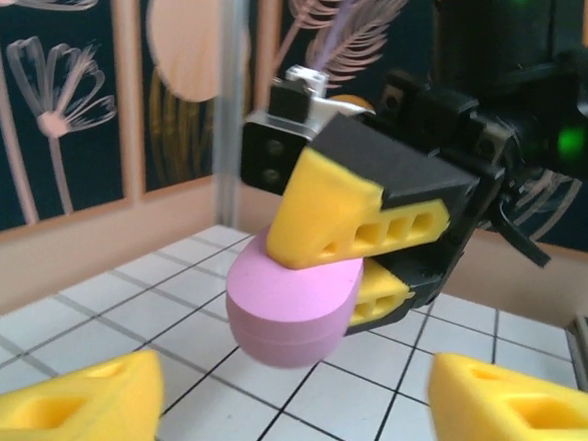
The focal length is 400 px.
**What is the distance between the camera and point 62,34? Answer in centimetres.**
53.2

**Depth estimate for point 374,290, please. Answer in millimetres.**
157

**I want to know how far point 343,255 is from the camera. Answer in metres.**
0.129

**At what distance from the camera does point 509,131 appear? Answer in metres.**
0.150

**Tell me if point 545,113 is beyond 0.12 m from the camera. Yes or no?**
Yes

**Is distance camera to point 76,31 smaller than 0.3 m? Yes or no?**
No

